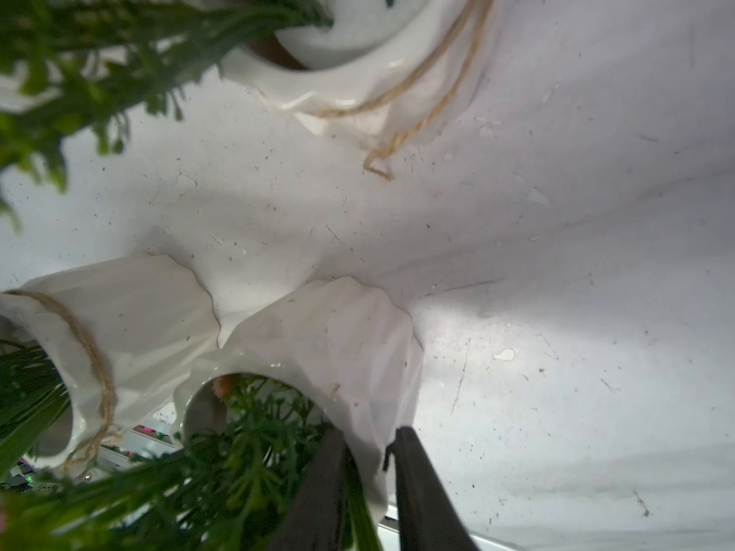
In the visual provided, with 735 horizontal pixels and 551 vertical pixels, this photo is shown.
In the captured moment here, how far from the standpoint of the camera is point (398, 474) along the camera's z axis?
8.2 cm

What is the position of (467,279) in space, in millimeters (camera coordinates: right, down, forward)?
(50, 2, 155)

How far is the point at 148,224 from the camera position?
204 mm

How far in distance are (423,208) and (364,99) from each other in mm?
82

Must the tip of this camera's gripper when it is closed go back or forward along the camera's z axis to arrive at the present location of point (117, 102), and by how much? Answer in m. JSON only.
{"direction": "back", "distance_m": 0.044}

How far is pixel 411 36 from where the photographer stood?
69 mm

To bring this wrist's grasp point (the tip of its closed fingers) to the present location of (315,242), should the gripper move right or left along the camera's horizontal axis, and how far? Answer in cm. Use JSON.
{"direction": "left", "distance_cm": 3.0}

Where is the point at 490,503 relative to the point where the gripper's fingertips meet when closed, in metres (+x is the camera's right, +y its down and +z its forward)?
(0.070, 0.073, 0.084)

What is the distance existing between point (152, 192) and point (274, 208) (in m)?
0.089

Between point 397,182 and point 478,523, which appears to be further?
point 478,523

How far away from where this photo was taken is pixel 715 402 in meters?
0.138

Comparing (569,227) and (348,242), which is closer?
(569,227)

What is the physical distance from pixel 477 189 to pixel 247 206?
12.7cm

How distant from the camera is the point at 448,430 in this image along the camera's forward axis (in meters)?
0.176

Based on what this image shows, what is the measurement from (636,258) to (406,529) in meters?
0.137

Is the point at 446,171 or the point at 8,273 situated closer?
the point at 446,171

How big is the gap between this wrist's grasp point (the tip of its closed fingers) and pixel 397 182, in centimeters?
11.0

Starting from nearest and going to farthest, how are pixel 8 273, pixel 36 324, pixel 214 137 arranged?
1. pixel 36 324
2. pixel 214 137
3. pixel 8 273

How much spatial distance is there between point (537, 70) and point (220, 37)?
0.124 meters

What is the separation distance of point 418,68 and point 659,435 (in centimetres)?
18.6

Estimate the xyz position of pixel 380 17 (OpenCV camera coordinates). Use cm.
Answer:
(0.4, -6.8, 8.6)

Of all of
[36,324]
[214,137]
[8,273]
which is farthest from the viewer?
[8,273]

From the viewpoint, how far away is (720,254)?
0.125m

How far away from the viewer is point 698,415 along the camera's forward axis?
0.140 metres

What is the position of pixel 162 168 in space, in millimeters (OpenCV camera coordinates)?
(-127, -62, 191)

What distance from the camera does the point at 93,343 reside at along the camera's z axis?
5.53 inches

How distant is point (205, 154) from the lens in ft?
0.592
